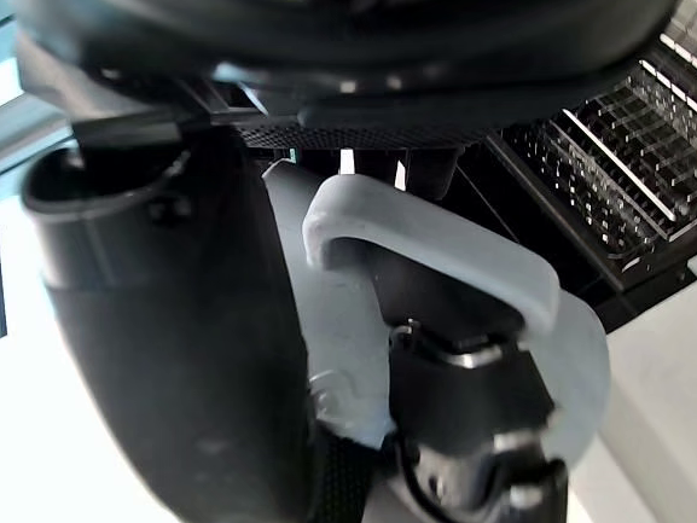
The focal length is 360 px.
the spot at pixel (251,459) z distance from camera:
62 millimetres
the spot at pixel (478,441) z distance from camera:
84 millimetres
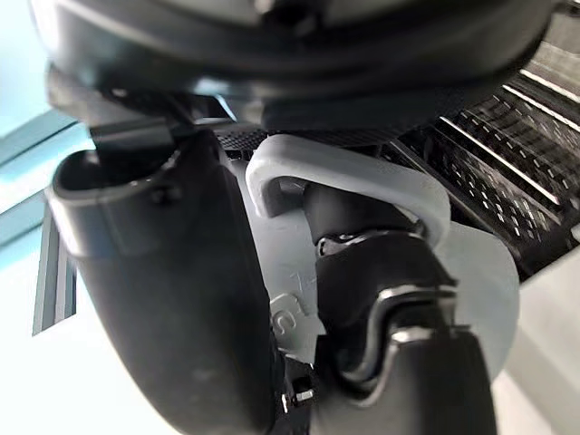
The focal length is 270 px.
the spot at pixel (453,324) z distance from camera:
52 millimetres
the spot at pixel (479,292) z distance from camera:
93 millimetres
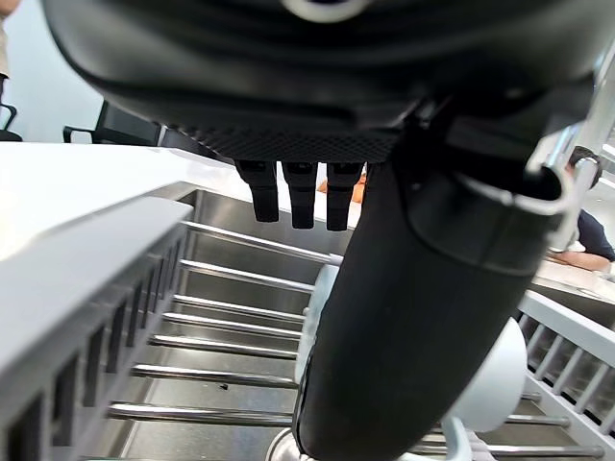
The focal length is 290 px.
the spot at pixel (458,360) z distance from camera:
62 millimetres
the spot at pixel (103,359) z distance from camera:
114 millimetres
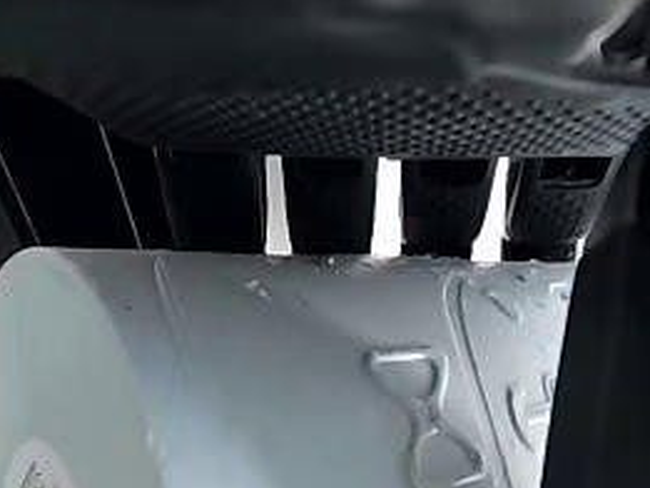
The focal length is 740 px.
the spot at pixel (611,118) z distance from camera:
70 millimetres
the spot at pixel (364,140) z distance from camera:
79 millimetres
